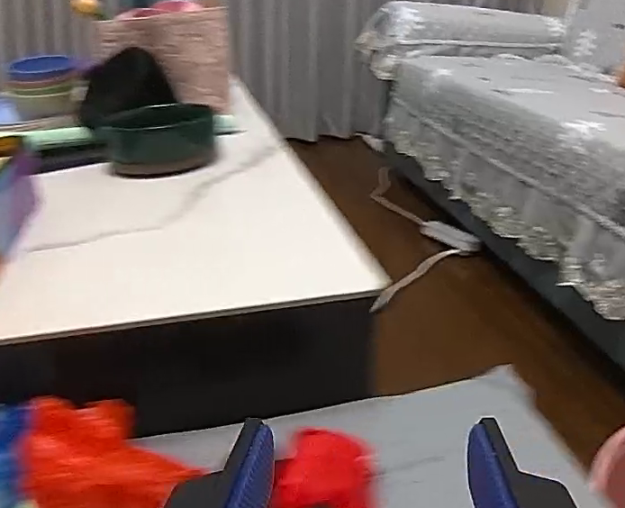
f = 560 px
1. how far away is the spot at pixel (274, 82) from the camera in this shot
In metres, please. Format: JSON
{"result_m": 2.173}
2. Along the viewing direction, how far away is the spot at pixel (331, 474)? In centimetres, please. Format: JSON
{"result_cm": 29.7}
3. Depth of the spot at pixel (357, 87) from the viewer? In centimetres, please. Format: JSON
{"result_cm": 224.7}
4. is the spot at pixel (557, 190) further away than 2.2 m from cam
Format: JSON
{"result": false}
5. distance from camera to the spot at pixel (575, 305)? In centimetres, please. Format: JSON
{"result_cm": 93.0}
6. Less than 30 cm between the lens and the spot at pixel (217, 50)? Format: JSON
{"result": false}
